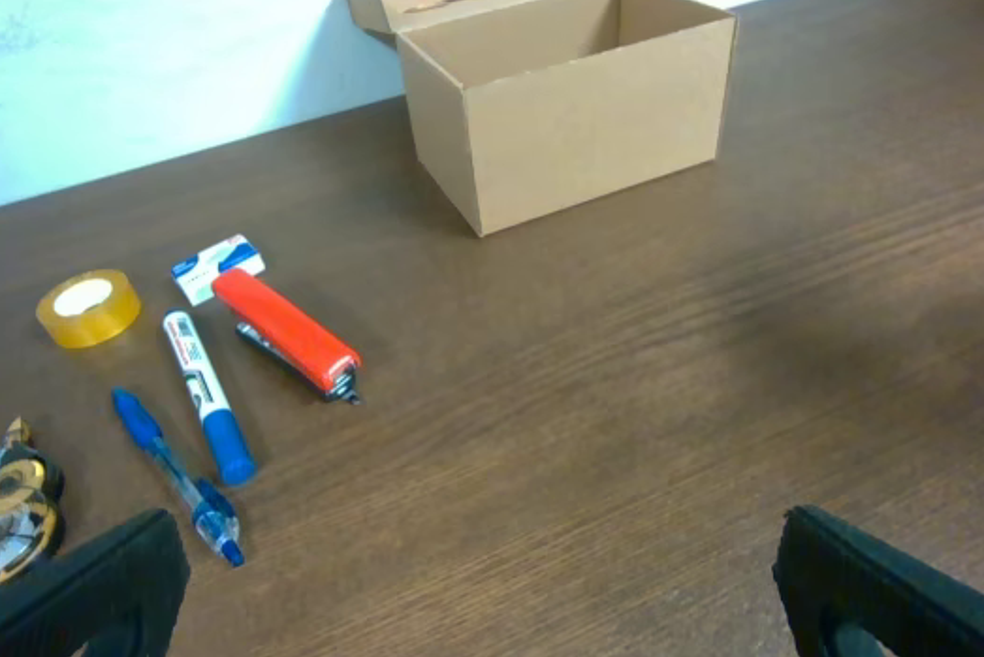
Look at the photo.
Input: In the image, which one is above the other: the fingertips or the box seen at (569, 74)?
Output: the box seen at (569, 74)
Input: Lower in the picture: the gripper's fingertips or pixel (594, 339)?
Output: the gripper's fingertips
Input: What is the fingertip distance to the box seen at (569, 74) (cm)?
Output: 32.8
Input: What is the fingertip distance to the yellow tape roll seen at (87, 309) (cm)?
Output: 36.6
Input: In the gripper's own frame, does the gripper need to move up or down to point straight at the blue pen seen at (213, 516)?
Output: down
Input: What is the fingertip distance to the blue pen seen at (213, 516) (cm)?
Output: 20.9
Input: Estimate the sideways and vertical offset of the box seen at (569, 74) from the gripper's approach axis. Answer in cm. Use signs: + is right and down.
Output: [4.8, -4.6]
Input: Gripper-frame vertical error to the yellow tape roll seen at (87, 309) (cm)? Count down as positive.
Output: 8.1
